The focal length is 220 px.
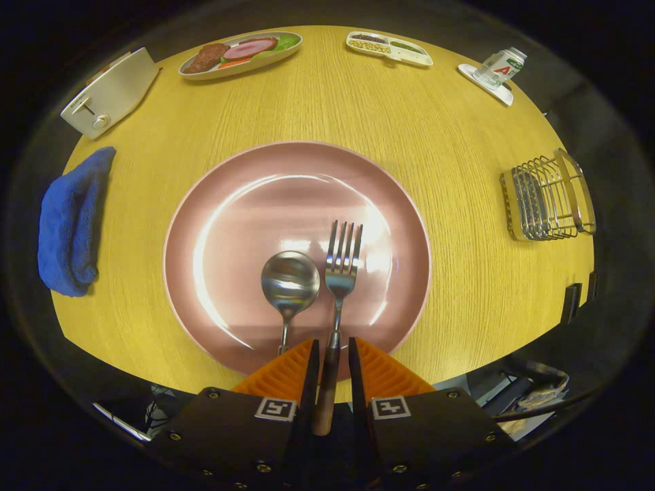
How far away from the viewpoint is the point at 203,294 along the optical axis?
0.154 metres

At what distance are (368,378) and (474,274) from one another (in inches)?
6.26

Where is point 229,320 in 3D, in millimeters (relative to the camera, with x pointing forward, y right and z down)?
(153, -79, 67)

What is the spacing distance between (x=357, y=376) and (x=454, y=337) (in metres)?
0.133

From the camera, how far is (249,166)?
0.156m

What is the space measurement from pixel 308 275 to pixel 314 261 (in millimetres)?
18

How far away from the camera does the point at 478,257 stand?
0.181m

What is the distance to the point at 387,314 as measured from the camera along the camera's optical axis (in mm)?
156

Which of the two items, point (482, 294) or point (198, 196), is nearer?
point (198, 196)

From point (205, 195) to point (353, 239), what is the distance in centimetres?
12.4

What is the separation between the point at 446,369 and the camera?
0.162m

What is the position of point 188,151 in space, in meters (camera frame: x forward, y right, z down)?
(0.179, -0.151, -0.116)

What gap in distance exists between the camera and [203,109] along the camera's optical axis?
0.188m

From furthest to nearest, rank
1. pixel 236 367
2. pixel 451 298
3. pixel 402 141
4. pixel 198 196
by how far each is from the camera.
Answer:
pixel 402 141 → pixel 451 298 → pixel 198 196 → pixel 236 367

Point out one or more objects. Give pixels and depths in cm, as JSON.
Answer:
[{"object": "pink plate", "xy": [222, 204], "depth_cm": 16.0}]

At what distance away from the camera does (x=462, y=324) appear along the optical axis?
17.0 cm

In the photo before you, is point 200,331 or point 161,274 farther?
point 161,274

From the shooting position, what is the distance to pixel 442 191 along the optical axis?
7.37 inches
